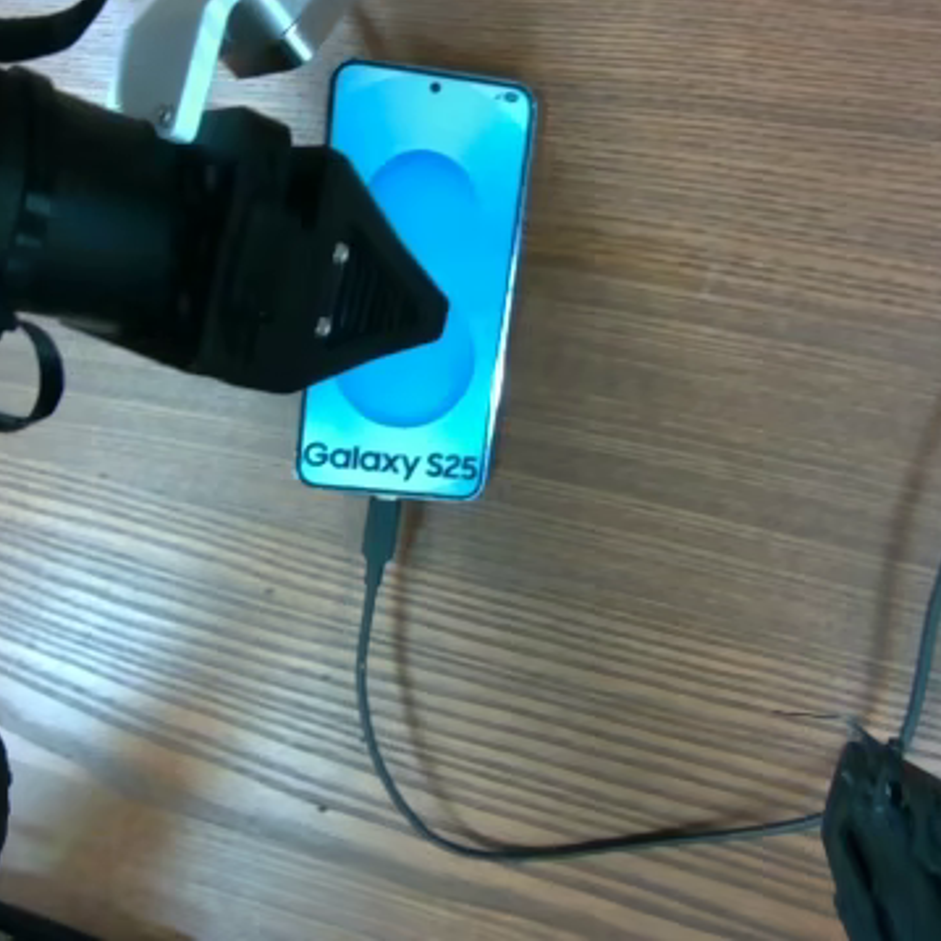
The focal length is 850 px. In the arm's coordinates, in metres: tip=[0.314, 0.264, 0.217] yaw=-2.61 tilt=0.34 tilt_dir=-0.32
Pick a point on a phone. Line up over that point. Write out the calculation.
Phone: pixel (431, 129)
Spot straight below the gripper: (564, 459)
Offset right in the picture ≈ -0.046 m
Offset up in the picture ≈ 0.114 m
Picture right, in the arm's axes = (cos(yaw), sin(yaw)) = (cos(-2.61), sin(-2.61)) = (-0.862, -0.507)
Picture up, in the arm's axes = (-sin(yaw), cos(yaw)) = (0.507, -0.862)
Move = offset right × picture right + offset up × picture up = -0.046 × (-0.862, -0.507) + 0.114 × (0.507, -0.862) = (0.097, -0.075) m
Goal = tip + move = (0.314, 0.264) + (0.097, -0.075) = (0.411, 0.189) m
Distance to move = √(0.097² + (-0.075)²) = 0.123 m
Lined up already (within 0.02 m)? 0.123 ≥ 0.02, so no
